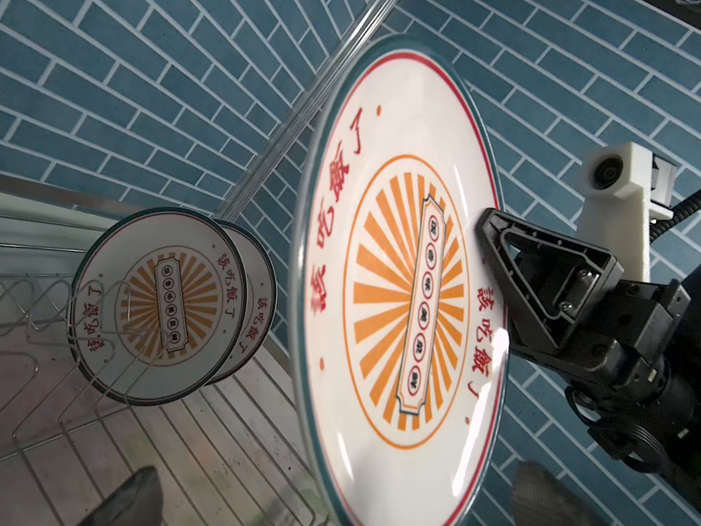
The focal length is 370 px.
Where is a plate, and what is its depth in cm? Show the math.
Location: (160, 280)
Edge pixels: (74, 298), (244, 313)
Span in the image = sqrt((244 - 74)^2 + (313 - 298)^2) = 171 px
Physical span ≈ 15.9 cm
Distance from the camera = focal length * physical span / span in the image = 370 * 15.9 / 171 = 34.4 cm
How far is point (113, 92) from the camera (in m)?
0.525
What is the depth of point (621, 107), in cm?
62.4
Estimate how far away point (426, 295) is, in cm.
15.4
